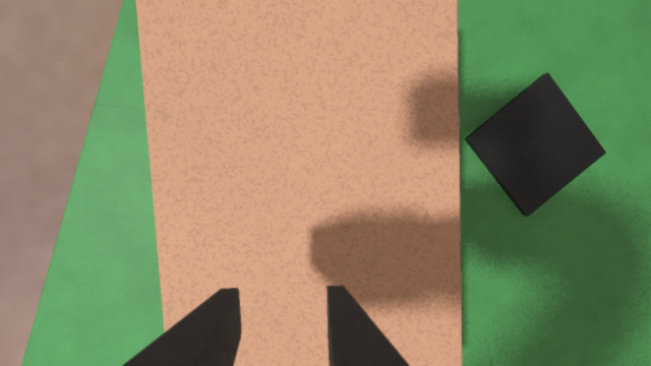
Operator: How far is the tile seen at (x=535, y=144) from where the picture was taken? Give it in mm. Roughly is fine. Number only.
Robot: 246
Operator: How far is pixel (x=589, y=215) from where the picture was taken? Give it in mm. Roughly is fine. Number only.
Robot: 258
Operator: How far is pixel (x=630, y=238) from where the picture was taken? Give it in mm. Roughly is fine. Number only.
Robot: 261
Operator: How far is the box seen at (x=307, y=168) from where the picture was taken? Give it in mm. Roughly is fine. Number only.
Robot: 158
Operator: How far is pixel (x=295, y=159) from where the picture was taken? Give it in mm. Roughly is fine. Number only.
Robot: 157
